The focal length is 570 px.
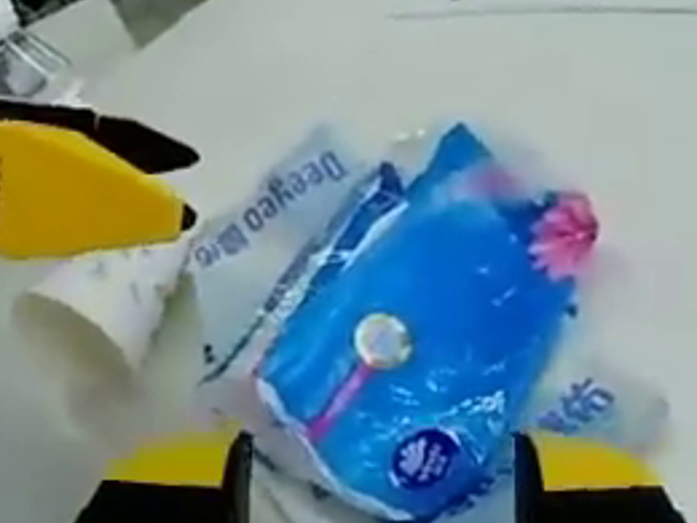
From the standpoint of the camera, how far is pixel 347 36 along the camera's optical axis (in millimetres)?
448

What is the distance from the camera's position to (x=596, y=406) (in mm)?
154

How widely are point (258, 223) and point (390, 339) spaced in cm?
12.3

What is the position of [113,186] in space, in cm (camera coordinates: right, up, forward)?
(-4.7, 1.4, 10.5)

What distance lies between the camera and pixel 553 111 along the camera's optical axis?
27.2 cm

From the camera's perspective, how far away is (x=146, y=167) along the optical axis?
0.215m

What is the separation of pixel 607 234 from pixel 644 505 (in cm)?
14.8

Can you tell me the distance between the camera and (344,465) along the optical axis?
15.9cm

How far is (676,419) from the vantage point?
14.8 centimetres

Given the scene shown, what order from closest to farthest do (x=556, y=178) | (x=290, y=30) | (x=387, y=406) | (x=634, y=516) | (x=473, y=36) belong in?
1. (x=634, y=516)
2. (x=387, y=406)
3. (x=556, y=178)
4. (x=473, y=36)
5. (x=290, y=30)

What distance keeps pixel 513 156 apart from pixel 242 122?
0.847ft

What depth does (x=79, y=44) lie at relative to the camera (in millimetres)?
1818

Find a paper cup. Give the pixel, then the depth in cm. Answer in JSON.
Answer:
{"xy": [97, 312], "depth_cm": 21.6}

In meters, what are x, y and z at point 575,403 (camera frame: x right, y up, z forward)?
(0.068, -0.045, 0.159)

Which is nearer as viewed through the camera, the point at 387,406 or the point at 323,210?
the point at 387,406

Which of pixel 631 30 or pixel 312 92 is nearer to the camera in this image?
pixel 631 30

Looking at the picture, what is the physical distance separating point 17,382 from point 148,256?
0.145 meters

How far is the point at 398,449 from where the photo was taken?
6.44 inches
